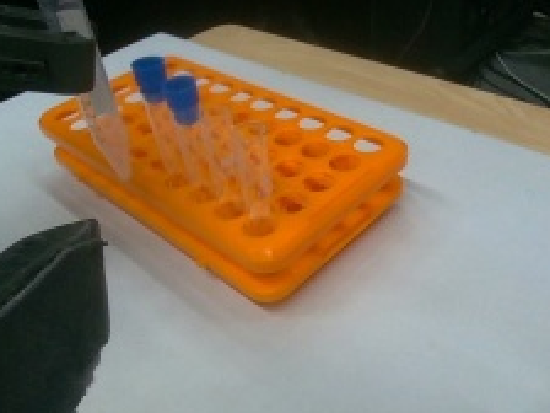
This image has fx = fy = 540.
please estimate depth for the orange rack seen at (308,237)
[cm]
It's about 26.6 cm away.
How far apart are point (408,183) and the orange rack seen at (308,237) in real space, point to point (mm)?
I get 121 mm.
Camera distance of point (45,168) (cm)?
Depth: 43.2 cm.
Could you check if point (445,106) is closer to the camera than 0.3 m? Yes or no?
No
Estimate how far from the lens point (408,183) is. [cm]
Looks like 35.7 cm.
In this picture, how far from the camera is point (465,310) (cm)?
Point (465,310) sits about 27.0 cm away.
